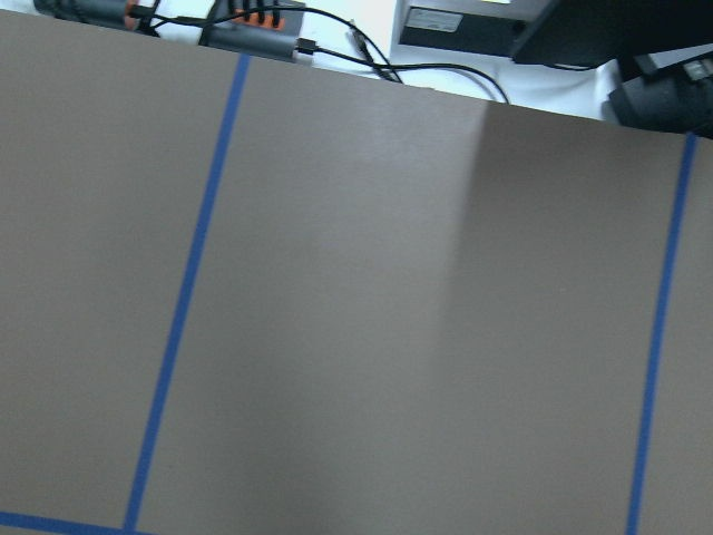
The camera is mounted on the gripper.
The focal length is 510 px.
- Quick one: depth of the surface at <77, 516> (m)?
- 0.39 m
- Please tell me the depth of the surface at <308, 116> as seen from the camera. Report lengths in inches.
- 17 in
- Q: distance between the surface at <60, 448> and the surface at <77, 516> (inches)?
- 2 in
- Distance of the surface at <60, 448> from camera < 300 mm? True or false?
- False
